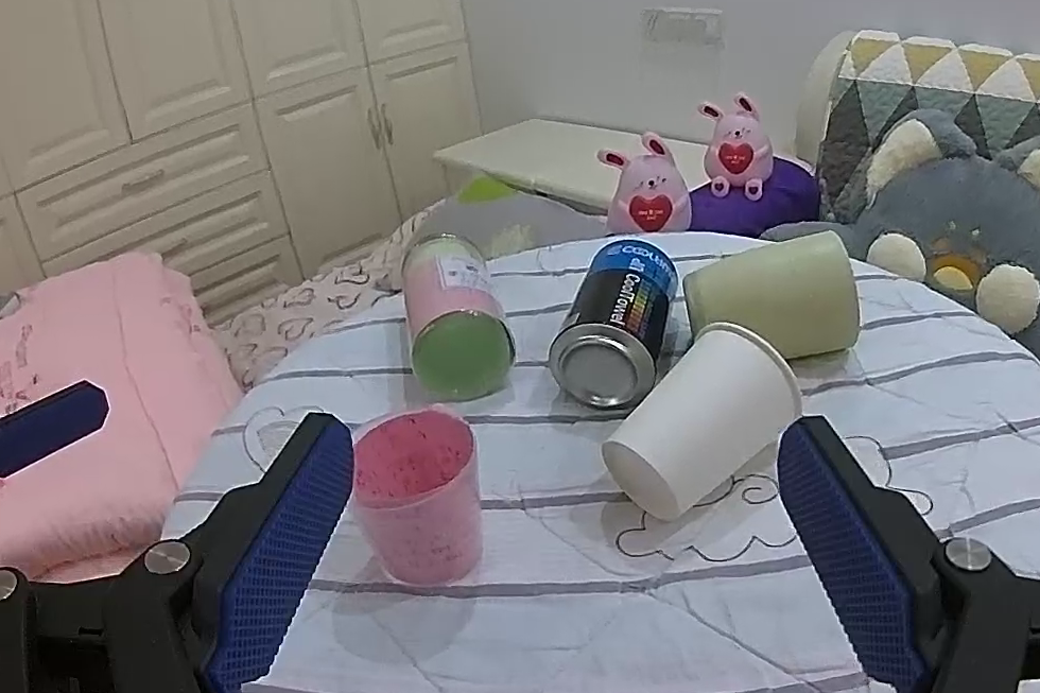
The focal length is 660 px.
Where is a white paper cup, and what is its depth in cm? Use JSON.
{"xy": [730, 396], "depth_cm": 30.9}
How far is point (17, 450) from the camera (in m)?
0.156
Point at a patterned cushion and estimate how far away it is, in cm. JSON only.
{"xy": [966, 89], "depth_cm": 91.3}
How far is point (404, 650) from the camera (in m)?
0.253
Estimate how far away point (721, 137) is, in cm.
105.2
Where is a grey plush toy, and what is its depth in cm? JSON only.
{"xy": [1001, 232], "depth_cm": 75.7}
